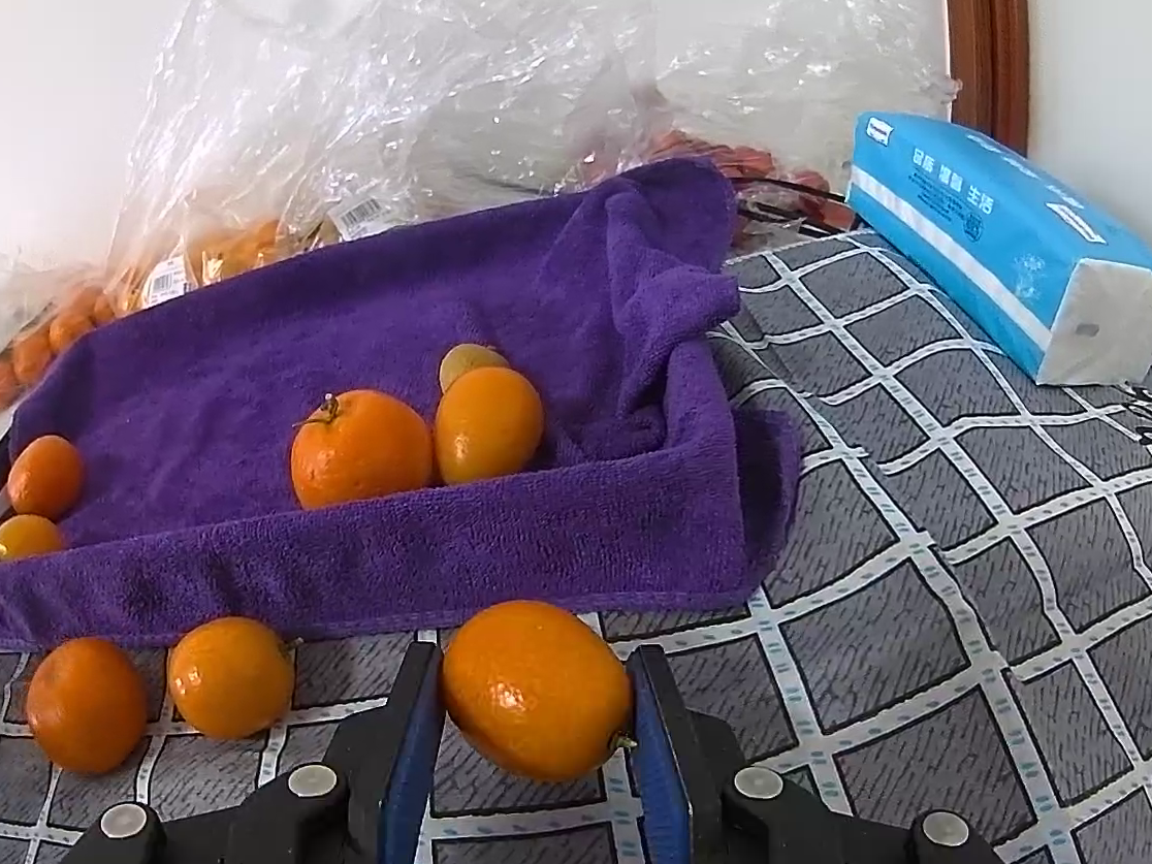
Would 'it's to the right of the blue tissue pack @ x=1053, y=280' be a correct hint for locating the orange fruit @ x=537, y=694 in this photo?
No
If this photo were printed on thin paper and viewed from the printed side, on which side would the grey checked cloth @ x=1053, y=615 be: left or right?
Right
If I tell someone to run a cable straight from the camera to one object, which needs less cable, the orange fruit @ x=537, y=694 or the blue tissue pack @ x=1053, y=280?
The orange fruit
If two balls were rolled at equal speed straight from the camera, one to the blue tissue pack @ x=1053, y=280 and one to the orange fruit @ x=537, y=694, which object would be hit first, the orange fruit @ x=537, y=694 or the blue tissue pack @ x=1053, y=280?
The orange fruit
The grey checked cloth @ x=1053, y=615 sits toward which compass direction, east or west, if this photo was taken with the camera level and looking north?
East
